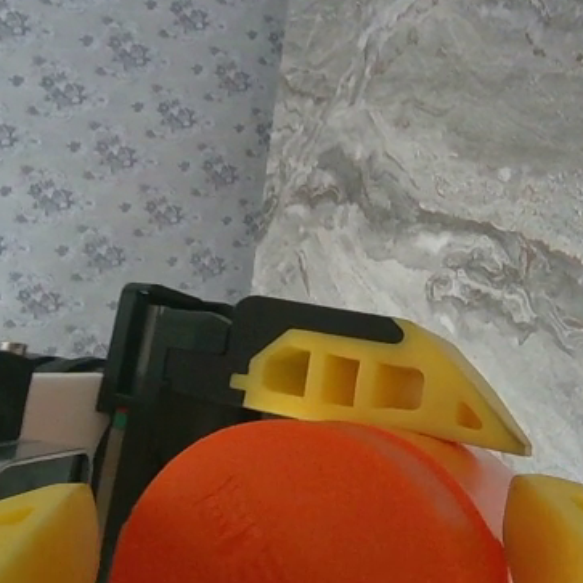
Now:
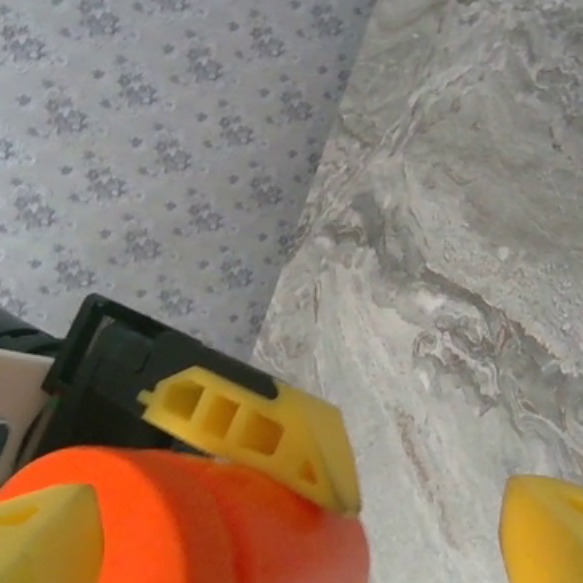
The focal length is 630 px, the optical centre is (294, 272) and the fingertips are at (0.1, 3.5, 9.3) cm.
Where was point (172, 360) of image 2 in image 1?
[261, 329]
